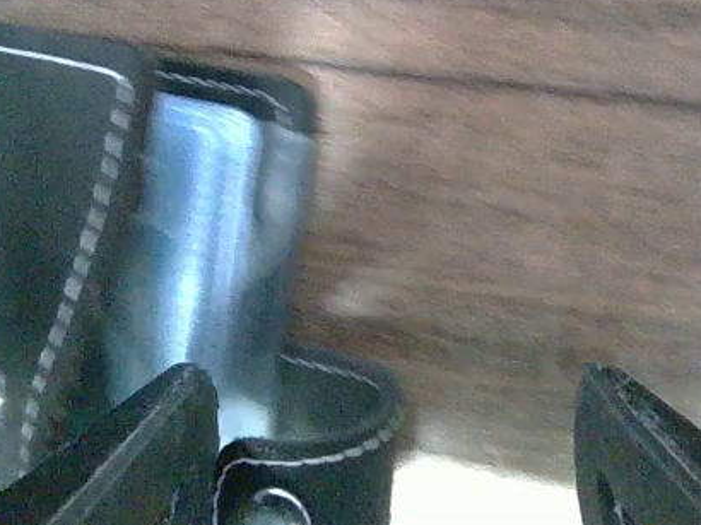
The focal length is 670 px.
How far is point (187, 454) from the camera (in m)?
0.078
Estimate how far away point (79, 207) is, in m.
0.085
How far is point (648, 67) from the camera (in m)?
0.091
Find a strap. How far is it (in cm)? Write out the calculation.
Pixel: (300, 501)
Edges: (219, 456), (392, 476)
Size in the image = sqrt((392 - 219)^2 + (476 - 456)^2) = 174 px
Physical size: about 2.5 cm
Depth = focal length * physical size / size in the image = 670 * 2.5 / 174 = 9.6 cm
